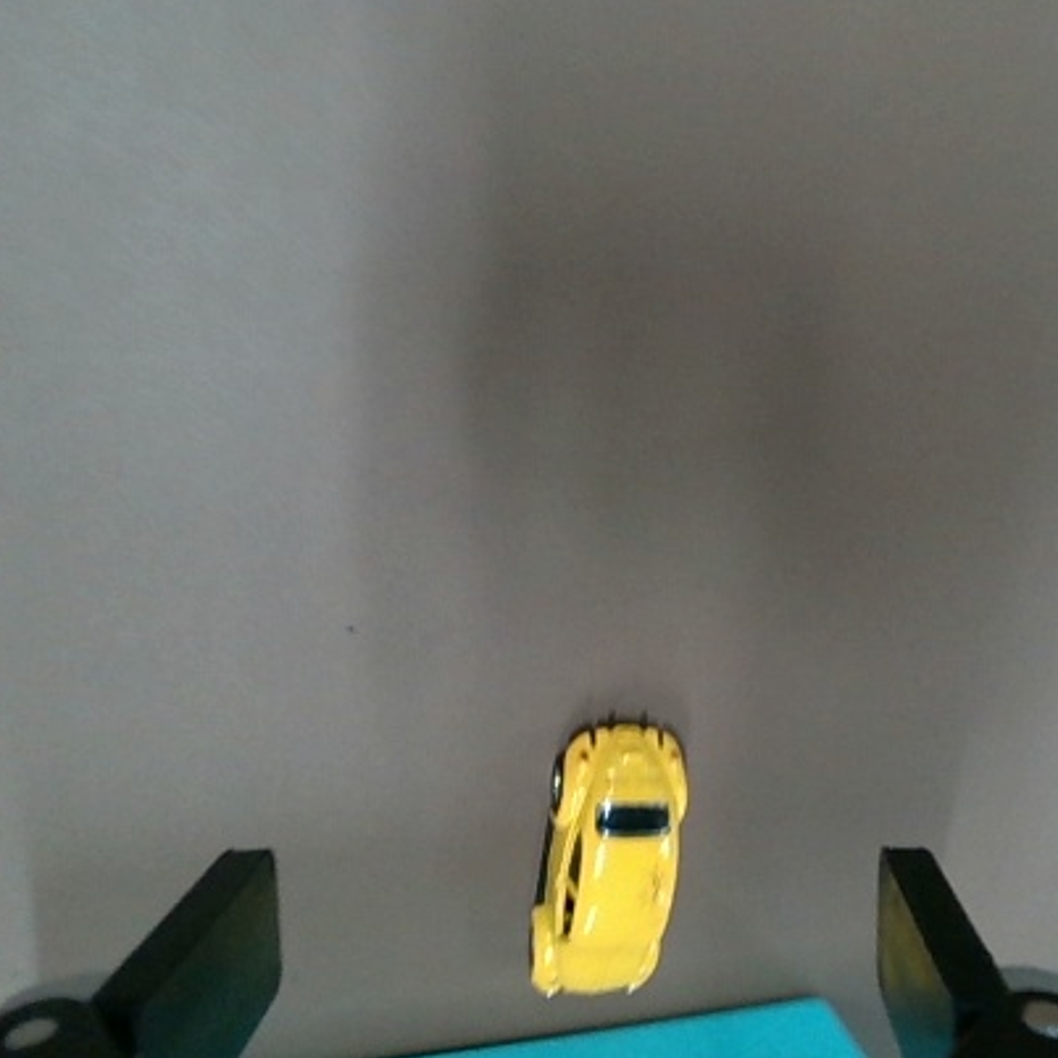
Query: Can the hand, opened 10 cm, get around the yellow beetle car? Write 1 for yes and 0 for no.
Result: 1
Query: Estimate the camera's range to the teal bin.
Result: Looks like 39.1 cm.
